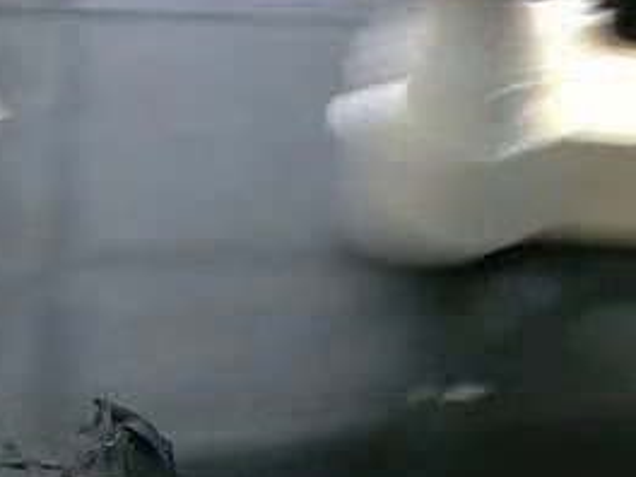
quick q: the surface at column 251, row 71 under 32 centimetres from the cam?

No.

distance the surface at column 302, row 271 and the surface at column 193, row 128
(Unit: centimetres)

10.4

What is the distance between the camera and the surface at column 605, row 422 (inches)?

10.1

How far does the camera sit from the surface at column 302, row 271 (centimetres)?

31.0

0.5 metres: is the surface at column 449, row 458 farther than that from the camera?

No.

